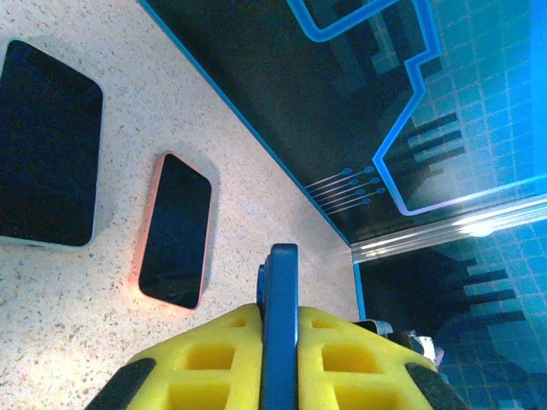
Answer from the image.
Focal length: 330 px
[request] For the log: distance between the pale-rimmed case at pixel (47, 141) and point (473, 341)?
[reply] About 0.760 meters.
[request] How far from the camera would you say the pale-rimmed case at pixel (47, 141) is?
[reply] About 0.231 meters.
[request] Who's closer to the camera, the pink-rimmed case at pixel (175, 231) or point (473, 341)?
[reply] The pink-rimmed case at pixel (175, 231).
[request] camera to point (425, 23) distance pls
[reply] About 0.440 meters.
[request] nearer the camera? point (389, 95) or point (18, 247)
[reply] Point (18, 247).
